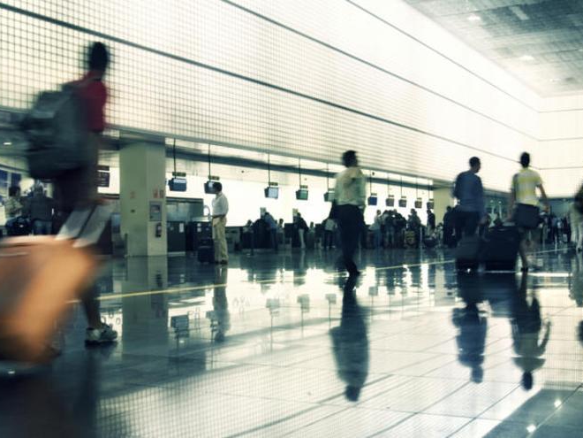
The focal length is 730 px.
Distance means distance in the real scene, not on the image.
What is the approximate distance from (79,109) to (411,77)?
26035 millimetres

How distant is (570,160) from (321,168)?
69.6ft

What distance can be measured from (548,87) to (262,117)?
26.5 m

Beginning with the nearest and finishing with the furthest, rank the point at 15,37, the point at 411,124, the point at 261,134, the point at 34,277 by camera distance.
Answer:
the point at 34,277, the point at 15,37, the point at 261,134, the point at 411,124

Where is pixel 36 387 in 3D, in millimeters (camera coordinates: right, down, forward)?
(-1101, 726, 3184)

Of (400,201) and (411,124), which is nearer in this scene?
(411,124)

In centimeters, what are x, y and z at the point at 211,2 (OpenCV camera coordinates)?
(-212, -574, 1934)

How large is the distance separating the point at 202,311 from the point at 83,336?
4.50ft

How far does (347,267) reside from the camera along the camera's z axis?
9.85 metres

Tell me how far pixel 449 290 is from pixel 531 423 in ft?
17.1

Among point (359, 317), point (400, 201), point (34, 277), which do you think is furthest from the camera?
point (400, 201)

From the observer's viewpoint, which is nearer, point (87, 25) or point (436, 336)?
point (436, 336)

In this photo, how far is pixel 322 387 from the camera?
307 cm

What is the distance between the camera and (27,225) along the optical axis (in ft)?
44.2

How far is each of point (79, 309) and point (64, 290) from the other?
8.51ft

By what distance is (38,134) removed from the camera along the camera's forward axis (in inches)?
154

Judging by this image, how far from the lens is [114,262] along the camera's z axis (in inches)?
683

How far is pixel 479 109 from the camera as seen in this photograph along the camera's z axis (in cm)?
3538

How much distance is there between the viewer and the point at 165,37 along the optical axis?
18.2 metres

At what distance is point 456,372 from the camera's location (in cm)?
328

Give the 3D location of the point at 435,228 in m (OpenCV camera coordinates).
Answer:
(6.41, 0.43, 31.96)

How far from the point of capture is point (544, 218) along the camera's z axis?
29.0 m

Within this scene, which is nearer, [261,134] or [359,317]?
[359,317]
